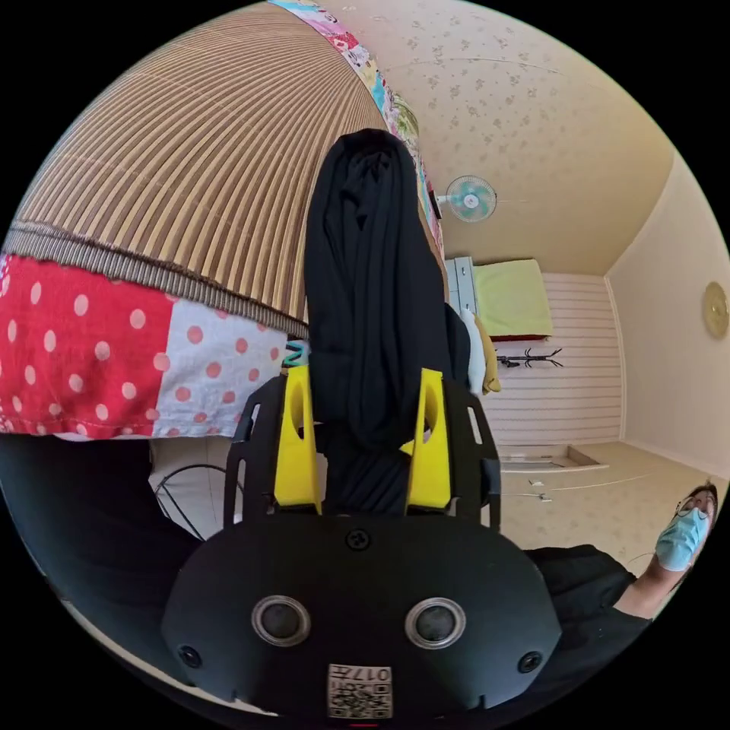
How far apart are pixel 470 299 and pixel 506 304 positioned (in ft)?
1.452

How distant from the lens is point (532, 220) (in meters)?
1.405

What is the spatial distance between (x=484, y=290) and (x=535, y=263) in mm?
784

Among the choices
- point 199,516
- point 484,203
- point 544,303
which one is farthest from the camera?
point 544,303

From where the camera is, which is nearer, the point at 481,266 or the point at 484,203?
the point at 484,203

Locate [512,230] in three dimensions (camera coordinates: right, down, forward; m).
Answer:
(1.462, -1.451, 1.625)

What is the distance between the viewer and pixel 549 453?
194.3 cm

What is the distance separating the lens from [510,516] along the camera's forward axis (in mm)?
883

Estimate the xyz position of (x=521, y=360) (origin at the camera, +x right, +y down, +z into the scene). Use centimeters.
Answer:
(177.4, -14.7, 214.9)

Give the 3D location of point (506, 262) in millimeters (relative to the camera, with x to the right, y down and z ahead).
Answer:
(1642, -1312, 2066)

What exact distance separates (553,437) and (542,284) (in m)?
1.835

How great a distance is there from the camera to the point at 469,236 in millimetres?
1868

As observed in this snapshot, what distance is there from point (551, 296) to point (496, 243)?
1.048 meters

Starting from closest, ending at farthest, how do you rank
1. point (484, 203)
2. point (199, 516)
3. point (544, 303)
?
point (199, 516) < point (484, 203) < point (544, 303)

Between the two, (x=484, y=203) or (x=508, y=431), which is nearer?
(x=484, y=203)

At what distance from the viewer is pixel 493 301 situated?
2.150 meters

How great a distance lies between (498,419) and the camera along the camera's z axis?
7.641 feet

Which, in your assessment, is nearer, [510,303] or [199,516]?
[199,516]

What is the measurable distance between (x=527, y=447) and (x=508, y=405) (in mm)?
581

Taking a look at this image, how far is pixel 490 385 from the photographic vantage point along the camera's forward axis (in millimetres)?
850

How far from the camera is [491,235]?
5.817 ft

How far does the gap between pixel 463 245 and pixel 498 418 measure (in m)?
2.068

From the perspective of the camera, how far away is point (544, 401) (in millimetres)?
2070
